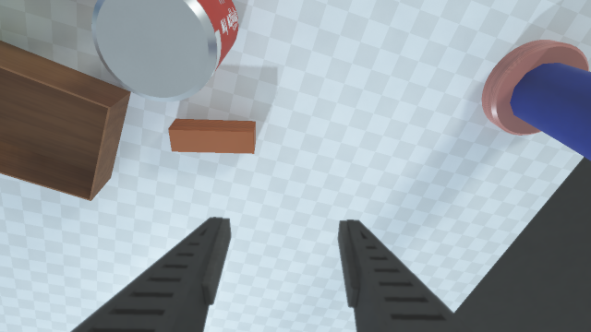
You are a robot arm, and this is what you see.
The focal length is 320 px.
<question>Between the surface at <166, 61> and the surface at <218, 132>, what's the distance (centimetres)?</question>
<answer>12.7</answer>
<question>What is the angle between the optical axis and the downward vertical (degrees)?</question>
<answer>30</answer>
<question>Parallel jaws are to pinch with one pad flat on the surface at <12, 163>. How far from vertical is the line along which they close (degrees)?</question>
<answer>90</answer>
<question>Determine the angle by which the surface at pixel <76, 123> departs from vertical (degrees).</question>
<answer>90</answer>
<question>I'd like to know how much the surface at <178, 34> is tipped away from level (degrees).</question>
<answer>0</answer>
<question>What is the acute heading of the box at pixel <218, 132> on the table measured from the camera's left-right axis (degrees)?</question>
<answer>3</answer>
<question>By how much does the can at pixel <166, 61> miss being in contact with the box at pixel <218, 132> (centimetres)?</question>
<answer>5.8</answer>
